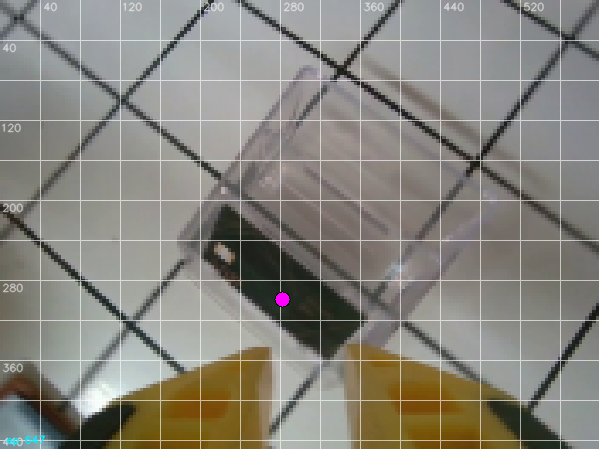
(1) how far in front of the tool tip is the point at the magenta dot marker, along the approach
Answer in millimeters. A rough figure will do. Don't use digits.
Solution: seventy-nine millimetres
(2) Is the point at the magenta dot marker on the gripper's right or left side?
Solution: left
